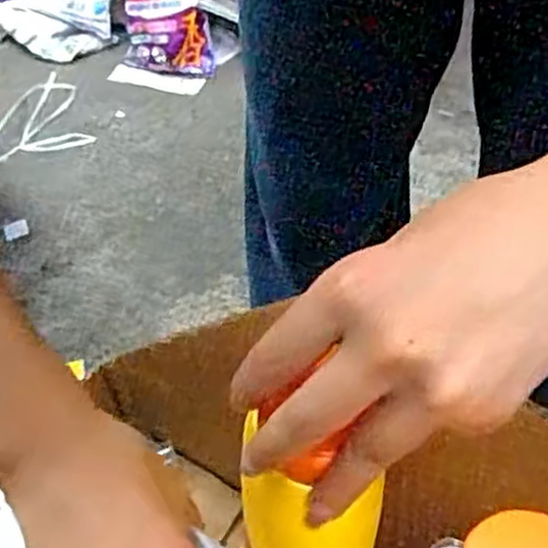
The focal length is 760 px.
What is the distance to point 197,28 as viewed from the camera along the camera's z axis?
1590 mm

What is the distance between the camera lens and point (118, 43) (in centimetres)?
169.2

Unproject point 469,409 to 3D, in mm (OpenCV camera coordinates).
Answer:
(52, 35, 206)

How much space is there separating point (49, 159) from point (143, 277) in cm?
41.1

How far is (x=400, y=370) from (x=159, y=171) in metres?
1.245

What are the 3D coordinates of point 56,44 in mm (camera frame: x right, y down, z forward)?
(-518, -549, 1746)

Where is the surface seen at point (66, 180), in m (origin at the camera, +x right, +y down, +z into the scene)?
(-0.404, -0.184, 1.446)

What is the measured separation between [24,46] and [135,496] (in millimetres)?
1697

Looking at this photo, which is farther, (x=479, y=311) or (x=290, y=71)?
(x=290, y=71)

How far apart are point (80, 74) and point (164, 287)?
27.95 inches

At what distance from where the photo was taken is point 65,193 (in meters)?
1.426

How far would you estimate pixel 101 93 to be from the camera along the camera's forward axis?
1.639 meters

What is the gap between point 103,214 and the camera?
1.374 m

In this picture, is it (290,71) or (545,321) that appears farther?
(290,71)

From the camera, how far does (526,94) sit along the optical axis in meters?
0.529

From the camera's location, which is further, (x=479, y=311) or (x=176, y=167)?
(x=176, y=167)

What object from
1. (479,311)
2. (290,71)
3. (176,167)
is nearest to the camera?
(479,311)

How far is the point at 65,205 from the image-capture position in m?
1.406

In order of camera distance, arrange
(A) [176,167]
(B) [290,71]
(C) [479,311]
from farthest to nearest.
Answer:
(A) [176,167] > (B) [290,71] > (C) [479,311]

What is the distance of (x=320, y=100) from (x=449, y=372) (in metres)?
0.412

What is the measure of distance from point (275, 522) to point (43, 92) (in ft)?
5.116

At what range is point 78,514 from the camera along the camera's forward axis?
0.285 metres

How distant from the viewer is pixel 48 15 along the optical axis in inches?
69.20
